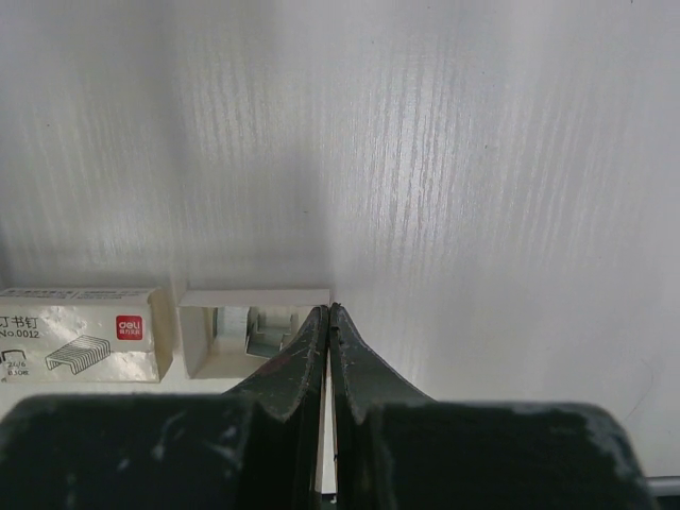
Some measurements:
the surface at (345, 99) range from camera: 13.2 centimeters
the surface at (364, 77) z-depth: 13.0 centimeters
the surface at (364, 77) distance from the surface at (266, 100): 3.2 centimeters
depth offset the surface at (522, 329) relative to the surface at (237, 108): 3.6 centimeters
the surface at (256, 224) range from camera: 14.5 centimeters
